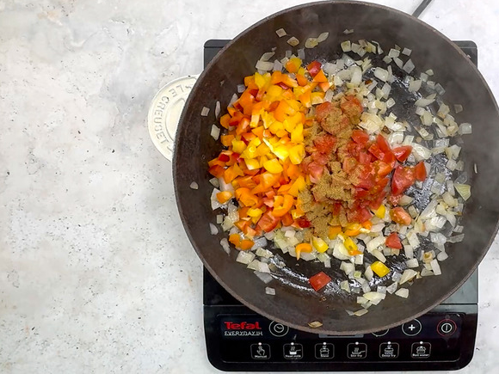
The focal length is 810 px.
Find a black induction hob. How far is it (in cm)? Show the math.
Pixel: (340, 352)
Endpoints: (206, 323), (474, 334)
Size in pixels = sqrt((474 - 206)**2 + (334 - 323)**2) = 268 px
Physical size ~ 28.4 cm
Depth = focal length * physical size / size in pixels = 810 * 28.4 / 268 = 85.8 cm
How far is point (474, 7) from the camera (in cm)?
88.7
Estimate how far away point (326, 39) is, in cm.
85.7
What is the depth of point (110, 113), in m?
0.888
